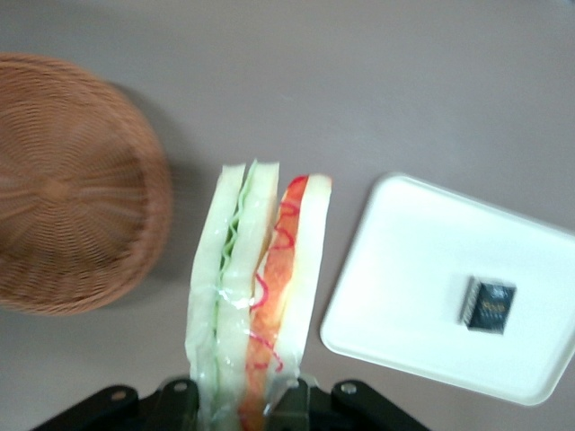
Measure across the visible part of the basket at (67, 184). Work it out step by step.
True size ≈ 27.3 cm
Edges: (86, 72), (86, 310)
Size in the image = 310 − 72 = 238 px
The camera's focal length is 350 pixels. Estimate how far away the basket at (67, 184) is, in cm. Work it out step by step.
Distance = focal length × true size ÷ size in the image = 350 × 27.3 ÷ 238 = 40.1 cm
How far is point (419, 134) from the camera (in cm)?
45.3
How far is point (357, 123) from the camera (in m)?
0.45
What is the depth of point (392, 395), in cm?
52.5
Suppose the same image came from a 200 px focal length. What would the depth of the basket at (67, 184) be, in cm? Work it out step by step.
Distance = focal length × true size ÷ size in the image = 200 × 27.3 ÷ 238 = 22.9 cm
